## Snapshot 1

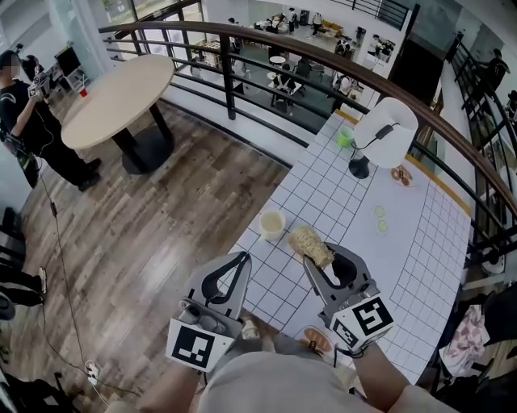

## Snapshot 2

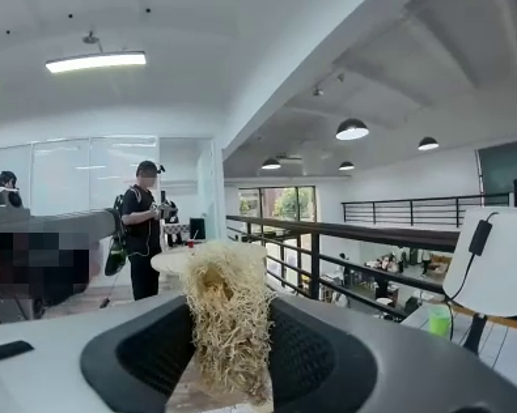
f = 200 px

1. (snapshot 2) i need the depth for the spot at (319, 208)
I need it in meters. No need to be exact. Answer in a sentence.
The spot at (319, 208) is at a depth of 7.8 m.
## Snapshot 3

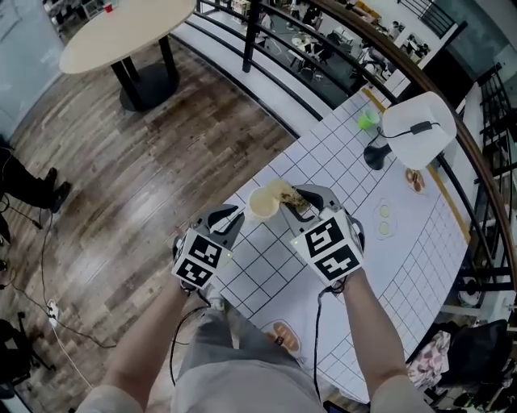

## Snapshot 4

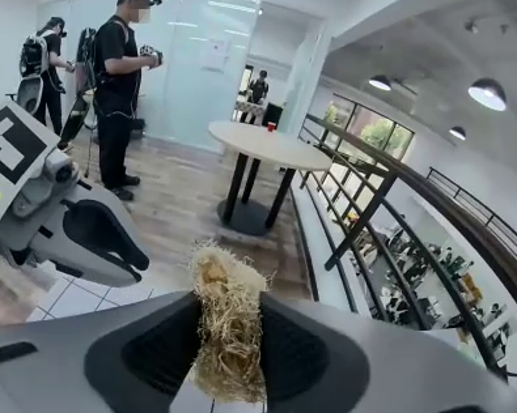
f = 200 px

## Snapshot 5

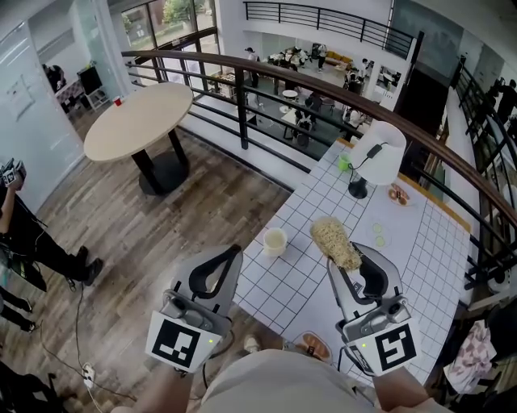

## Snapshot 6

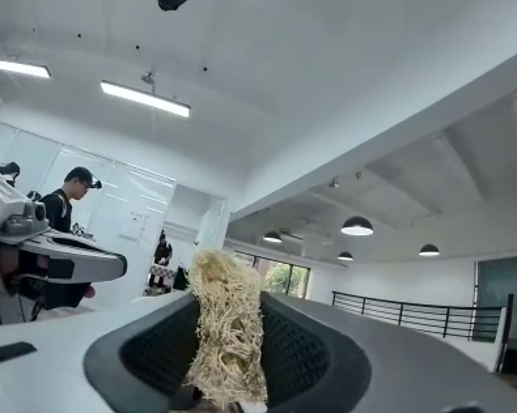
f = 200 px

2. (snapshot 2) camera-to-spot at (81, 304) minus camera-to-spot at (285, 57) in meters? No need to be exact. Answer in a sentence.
The depth of the spot at (81, 304) minus the depth of the spot at (285, 57) comes out to 0.3 m.
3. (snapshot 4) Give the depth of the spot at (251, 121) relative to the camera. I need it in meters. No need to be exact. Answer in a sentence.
The depth of the spot at (251, 121) is 4.4 m.
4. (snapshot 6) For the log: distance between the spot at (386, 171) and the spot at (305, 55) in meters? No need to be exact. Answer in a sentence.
The straight-line distance between the spot at (386, 171) and the spot at (305, 55) is 3.0 m.
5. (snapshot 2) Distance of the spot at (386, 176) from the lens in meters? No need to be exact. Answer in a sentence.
The picture puts the spot at (386, 176) at a depth of 6.2 m.
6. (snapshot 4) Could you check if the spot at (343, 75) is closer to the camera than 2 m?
No.
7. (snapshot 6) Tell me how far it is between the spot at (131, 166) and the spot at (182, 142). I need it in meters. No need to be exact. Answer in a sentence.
distance from the spot at (131, 166) to the spot at (182, 142) is roughly 1.0 m
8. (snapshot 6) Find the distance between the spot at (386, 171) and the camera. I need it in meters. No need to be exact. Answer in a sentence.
The depth at the spot at (386, 171) is 3.8 m.
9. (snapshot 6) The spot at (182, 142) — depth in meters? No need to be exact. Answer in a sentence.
The camera is separated from the spot at (182, 142) by 3.2 m.
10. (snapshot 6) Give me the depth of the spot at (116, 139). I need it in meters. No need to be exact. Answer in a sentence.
The depth at the spot at (116, 139) is 2.7 m.
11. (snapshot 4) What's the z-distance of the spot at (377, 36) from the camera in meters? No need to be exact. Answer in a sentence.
The spot at (377, 36) is at a depth of 3.2 m.
